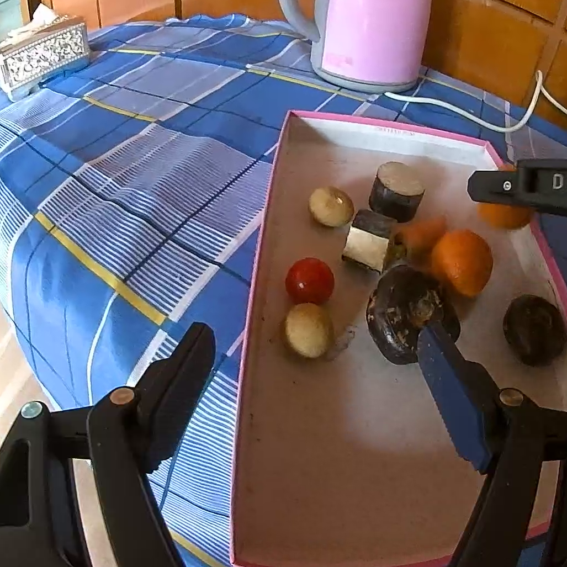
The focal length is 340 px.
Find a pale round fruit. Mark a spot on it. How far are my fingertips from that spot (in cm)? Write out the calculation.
Where the fingertips would meet: pixel (314, 324), depth ~ 13.1 cm
Pale round fruit: pixel (307, 323), depth ~ 15.0 cm
Forward = object depth - fingertip depth = 15.0 - 13.1 = 1.9 cm
Right of the fingertips ~ -0.3 cm
Down from the fingertips ~ 0.5 cm
Total distance = sqrt(forward**2 + right**2 + down**2) = sqrt(1.9**2 + (-0.3)**2 + 0.5**2) = 2.0 cm
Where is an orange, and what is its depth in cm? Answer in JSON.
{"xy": [460, 255], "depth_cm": 17.3}
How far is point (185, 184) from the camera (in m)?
0.24
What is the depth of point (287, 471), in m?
0.12
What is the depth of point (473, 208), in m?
0.25
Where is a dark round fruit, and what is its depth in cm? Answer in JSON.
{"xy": [534, 328], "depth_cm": 15.6}
